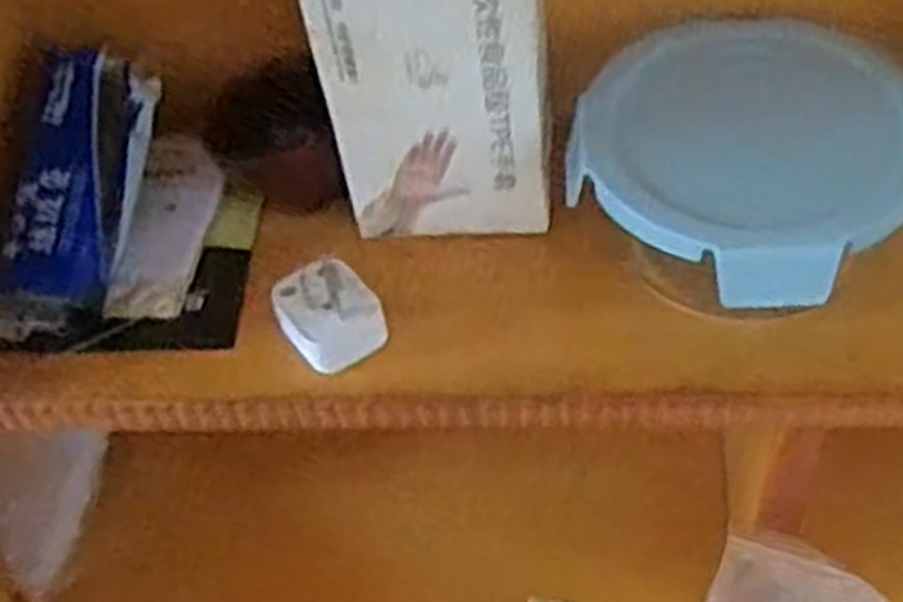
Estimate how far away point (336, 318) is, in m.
0.471
